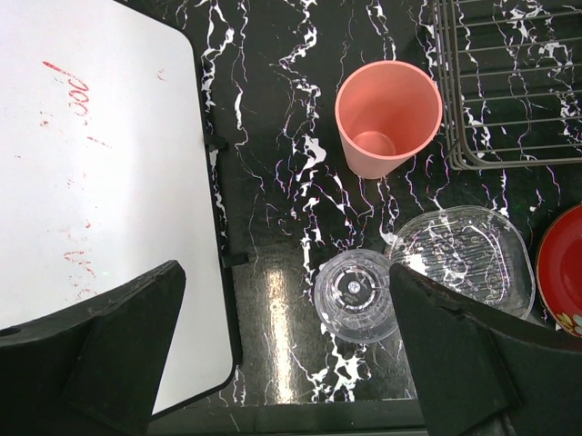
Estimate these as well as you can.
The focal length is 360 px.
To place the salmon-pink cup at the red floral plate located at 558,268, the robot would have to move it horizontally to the right in the image.
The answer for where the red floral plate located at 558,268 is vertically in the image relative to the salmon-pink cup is down.
